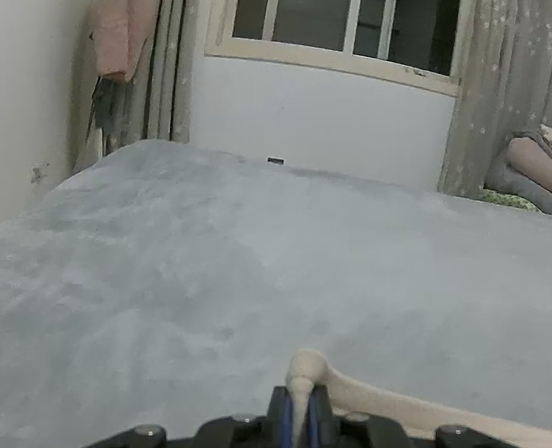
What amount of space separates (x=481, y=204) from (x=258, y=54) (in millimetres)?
1478

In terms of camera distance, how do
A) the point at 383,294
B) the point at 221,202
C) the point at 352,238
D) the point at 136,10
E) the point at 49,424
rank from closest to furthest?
the point at 49,424 → the point at 383,294 → the point at 352,238 → the point at 221,202 → the point at 136,10

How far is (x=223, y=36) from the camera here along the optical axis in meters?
2.186

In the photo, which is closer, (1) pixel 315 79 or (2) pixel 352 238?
(2) pixel 352 238

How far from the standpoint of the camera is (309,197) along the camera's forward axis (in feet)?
2.934

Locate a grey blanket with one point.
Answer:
[184,265]

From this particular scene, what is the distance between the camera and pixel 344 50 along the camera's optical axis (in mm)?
2312

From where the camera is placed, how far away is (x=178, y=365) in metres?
0.289

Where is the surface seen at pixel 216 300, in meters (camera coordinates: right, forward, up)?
(-0.055, 0.402, -0.070)

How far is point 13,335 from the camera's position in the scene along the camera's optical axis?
27.8cm

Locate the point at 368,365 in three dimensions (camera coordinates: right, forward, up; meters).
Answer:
(0.072, 0.324, -0.109)

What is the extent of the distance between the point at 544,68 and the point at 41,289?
2697 mm

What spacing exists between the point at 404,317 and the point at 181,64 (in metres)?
1.958

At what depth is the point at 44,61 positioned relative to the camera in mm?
1622

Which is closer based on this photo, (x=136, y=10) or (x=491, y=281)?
(x=491, y=281)

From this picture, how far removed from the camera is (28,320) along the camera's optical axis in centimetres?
30.3

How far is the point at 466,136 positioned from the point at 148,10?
1.722 meters

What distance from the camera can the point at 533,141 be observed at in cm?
196.9
